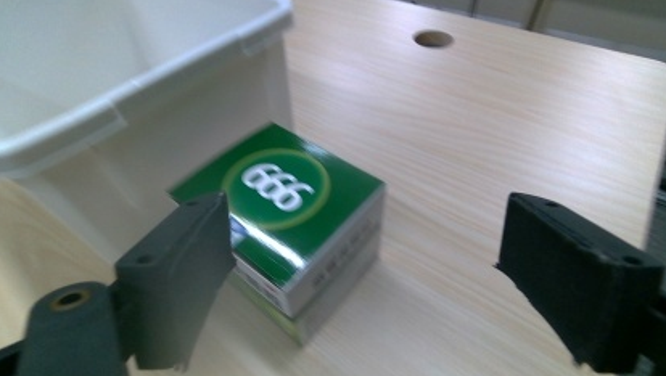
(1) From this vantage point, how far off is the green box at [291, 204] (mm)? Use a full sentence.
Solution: The camera is separated from the green box at [291, 204] by 170 millimeters.
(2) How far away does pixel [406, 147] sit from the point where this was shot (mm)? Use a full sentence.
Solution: Pixel [406, 147] has a depth from the camera of 311 millimeters.
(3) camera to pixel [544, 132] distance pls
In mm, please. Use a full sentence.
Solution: The camera sees pixel [544, 132] at a depth of 314 millimeters.
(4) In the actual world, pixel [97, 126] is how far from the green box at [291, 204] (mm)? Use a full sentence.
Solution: The estimated distance from the green box at [291, 204] to pixel [97, 126] is 88 millimeters.
